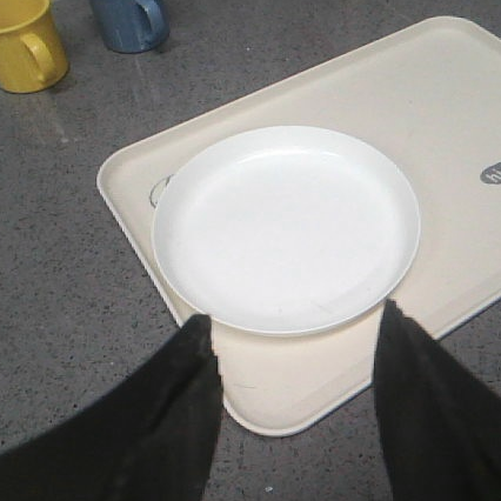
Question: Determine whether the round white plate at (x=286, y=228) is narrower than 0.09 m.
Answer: No.

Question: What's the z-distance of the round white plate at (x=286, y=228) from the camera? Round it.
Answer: 41 cm.

